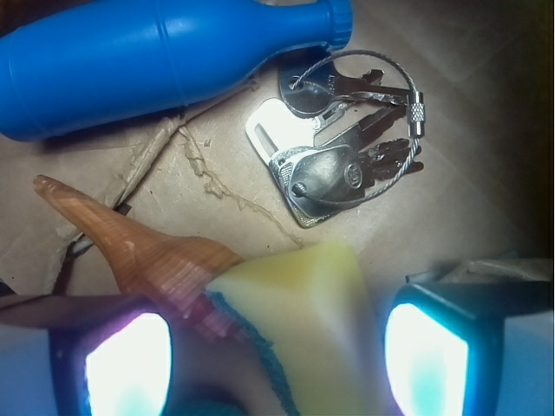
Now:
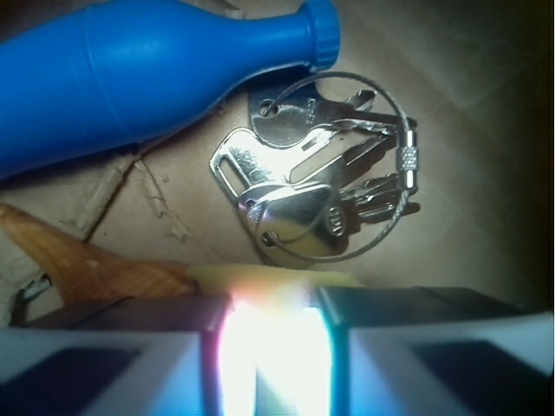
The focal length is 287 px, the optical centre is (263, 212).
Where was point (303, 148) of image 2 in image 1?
[324, 117]
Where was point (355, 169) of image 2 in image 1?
[368, 135]
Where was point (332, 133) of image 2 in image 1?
[348, 105]
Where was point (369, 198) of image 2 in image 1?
[381, 156]
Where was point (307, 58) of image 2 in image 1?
[326, 38]
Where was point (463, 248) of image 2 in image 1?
[462, 203]
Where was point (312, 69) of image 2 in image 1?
[329, 48]
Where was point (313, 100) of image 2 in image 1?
[332, 77]
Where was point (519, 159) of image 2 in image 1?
[504, 125]
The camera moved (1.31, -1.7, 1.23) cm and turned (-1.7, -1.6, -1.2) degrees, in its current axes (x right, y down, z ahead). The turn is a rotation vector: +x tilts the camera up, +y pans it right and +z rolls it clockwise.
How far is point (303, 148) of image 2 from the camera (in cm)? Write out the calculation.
In image 1: (324, 117)
Lens distortion: small
With the camera's turn undone = (324, 117) rotated by (1.7, 1.6, 1.2) degrees = (335, 108)
Disparity in y = 108 - 148 = -40 px
Pixels from centre = 108 - 212 = -104 px
Depth = (focal length × move down - pixels from centre × move ahead) / disparity = (287 × (-1.7) - (-104) × 1.23) / (-40) = (-487.9 - (-127.92)) / (-40) = -359.98 / (-40) = 9.0 cm
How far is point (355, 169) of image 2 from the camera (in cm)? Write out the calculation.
In image 1: (368, 135)
Lens distortion: small
With the camera's turn undone = (368, 135) rotated by (1.7, 1.6, 1.2) degrees = (380, 127)
Disparity in y = 127 - 169 = -42 px
Pixels from centre = 127 - 212 = -85 px
Depth = (focal length × move down - pixels from centre × move ahead) / disparity = (287 × (-1.7) - (-85) × 1.23) / (-42) = (-487.9 - (-104.55)) / (-42) = -383.35 / (-42) = 9.1 cm
